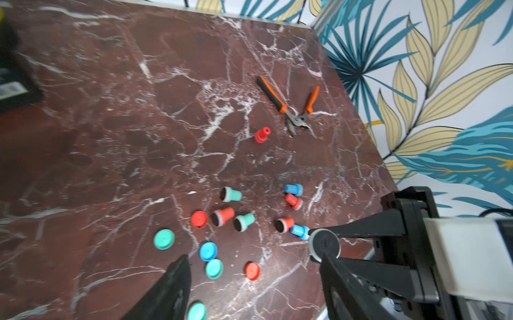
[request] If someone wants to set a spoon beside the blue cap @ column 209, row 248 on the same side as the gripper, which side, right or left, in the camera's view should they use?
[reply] right
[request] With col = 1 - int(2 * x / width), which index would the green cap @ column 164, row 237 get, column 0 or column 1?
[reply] column 1
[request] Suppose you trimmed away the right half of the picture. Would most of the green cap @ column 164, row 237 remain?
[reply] yes
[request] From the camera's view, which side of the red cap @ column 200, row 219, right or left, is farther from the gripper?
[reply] left
